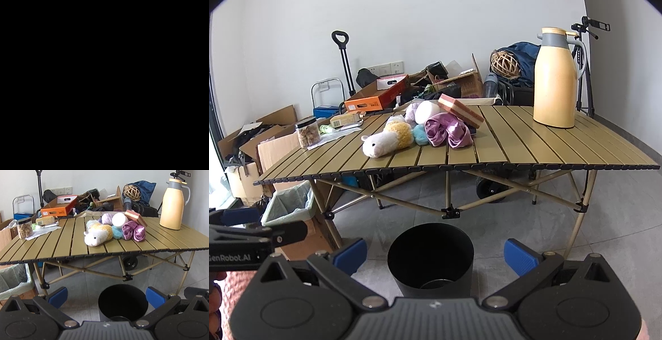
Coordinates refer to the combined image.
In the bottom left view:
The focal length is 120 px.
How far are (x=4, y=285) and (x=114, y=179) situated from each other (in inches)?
56.20

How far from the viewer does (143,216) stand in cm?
90.4

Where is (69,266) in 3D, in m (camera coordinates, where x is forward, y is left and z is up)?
(0.477, 0.141, -0.047)

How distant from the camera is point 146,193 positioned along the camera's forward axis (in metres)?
1.158

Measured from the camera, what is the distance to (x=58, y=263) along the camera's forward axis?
1.517ft

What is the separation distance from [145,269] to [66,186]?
120.7 cm

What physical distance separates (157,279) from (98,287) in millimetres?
511

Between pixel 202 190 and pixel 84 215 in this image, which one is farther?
pixel 202 190

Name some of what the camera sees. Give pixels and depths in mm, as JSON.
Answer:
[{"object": "folding table", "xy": [59, 246], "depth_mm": 437}]

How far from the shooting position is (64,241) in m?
0.477

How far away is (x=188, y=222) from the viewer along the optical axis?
2.240 metres

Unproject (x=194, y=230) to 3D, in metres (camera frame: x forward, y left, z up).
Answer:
(0.690, -0.638, 0.179)

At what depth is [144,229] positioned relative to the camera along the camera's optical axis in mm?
434

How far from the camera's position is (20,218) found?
1065 millimetres

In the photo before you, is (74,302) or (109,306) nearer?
(109,306)

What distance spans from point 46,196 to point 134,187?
954 millimetres

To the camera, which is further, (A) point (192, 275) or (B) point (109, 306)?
(A) point (192, 275)

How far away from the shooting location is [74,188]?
1.200 meters
